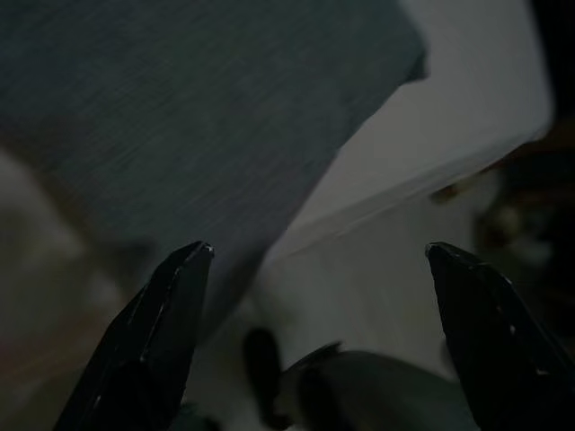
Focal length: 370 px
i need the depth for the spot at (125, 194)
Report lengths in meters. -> ~0.159 m.
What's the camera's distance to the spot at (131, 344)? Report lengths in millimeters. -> ~68 mm.
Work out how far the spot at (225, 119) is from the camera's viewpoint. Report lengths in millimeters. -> ~184 mm.
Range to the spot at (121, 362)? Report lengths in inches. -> ~2.6 in.
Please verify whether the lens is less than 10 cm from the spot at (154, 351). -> Yes.
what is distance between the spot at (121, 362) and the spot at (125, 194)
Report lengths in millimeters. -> ~109 mm.
